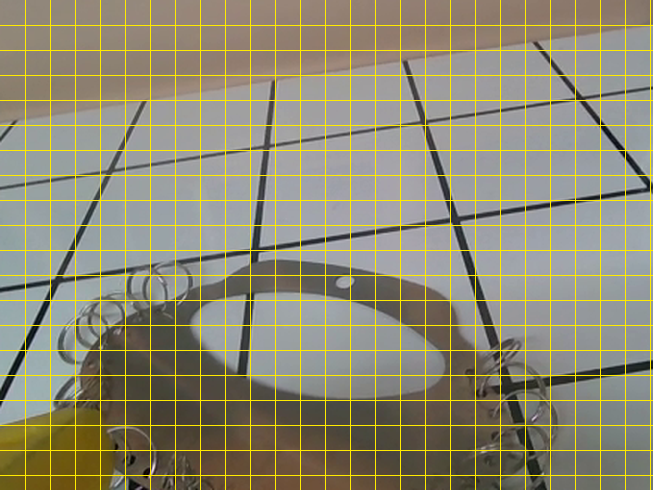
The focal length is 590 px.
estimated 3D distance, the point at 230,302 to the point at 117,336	0.05 meters
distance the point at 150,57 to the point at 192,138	0.12 meters
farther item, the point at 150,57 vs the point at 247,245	the point at 150,57
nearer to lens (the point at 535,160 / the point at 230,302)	the point at 230,302
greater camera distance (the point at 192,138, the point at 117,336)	the point at 192,138
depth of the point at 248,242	0.30 meters
